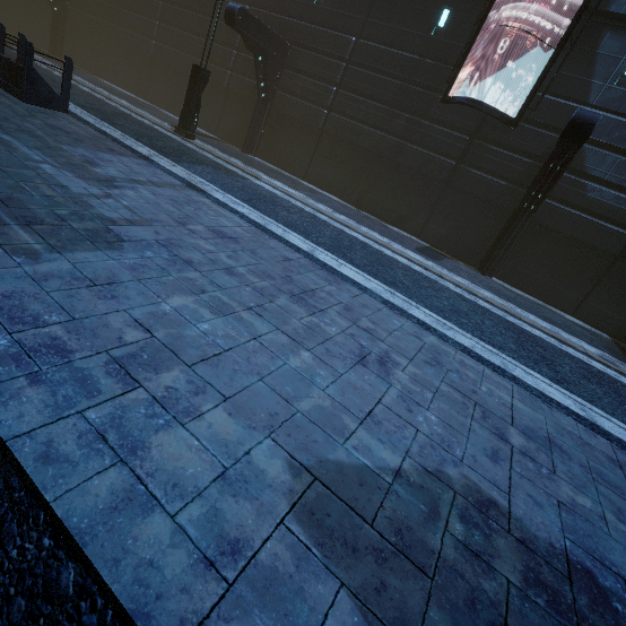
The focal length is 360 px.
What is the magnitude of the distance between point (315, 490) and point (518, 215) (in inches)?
526

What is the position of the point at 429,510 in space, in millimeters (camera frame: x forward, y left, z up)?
(2579, -799, -1350)

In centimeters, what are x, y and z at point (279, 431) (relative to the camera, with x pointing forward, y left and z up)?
(261, 24, -84)

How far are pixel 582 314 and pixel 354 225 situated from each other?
855 centimetres

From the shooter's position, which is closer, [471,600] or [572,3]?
[471,600]

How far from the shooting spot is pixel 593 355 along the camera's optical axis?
890 centimetres

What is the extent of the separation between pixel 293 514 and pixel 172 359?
1419mm

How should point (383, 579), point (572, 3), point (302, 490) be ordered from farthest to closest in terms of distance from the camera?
point (572, 3) → point (302, 490) → point (383, 579)

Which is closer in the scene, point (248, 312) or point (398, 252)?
point (248, 312)

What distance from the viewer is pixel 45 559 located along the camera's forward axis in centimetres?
162

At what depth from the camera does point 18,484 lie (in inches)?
68.8

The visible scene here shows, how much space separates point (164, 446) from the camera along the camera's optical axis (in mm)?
2120

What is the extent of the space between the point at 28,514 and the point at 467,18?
1716 centimetres

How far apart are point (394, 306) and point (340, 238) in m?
3.43

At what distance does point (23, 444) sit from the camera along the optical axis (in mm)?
1794

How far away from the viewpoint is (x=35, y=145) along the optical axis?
5.80m

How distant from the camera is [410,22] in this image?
529 inches

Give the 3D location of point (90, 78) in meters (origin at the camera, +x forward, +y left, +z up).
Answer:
(19.31, 12.49, 13.20)

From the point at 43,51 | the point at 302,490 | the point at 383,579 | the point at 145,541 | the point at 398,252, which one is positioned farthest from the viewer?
the point at 43,51

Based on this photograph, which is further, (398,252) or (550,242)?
(550,242)

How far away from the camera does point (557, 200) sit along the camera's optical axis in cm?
1249

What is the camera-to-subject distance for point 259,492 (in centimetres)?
214

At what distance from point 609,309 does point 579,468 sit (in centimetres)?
1128
